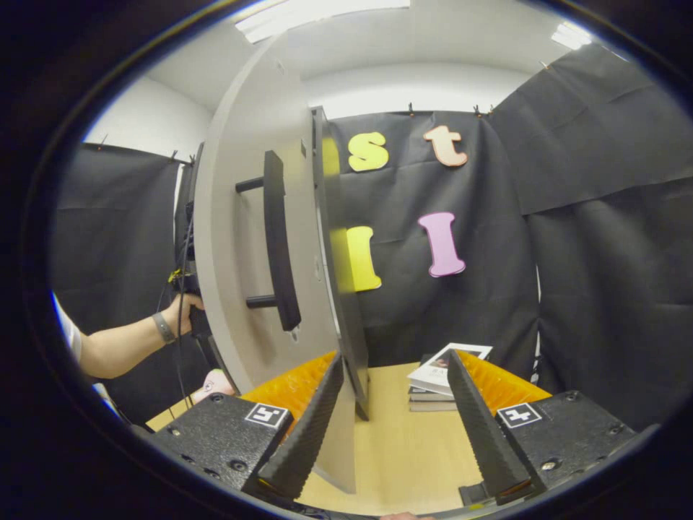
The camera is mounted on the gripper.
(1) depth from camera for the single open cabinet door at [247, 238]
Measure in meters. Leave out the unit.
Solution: 0.169
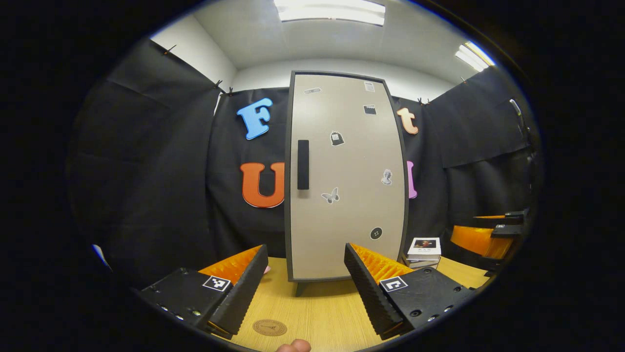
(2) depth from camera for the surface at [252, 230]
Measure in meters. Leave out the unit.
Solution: 0.817
